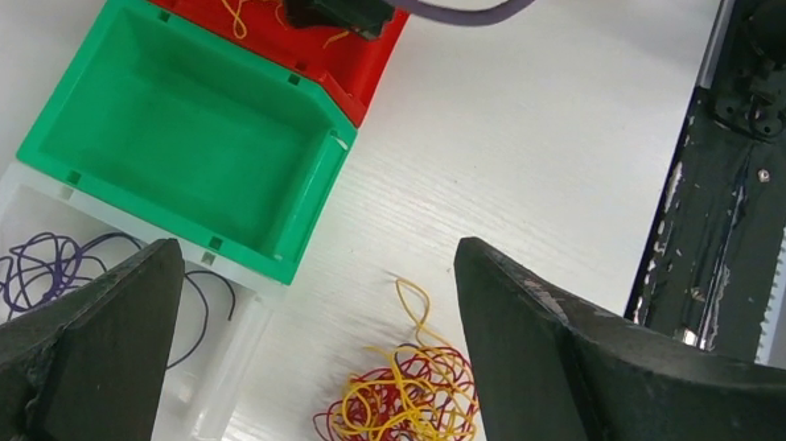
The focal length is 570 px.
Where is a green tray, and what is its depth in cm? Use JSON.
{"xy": [181, 128], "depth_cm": 41.7}
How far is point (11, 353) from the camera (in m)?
0.08
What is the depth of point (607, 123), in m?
0.48
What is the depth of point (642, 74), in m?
0.50
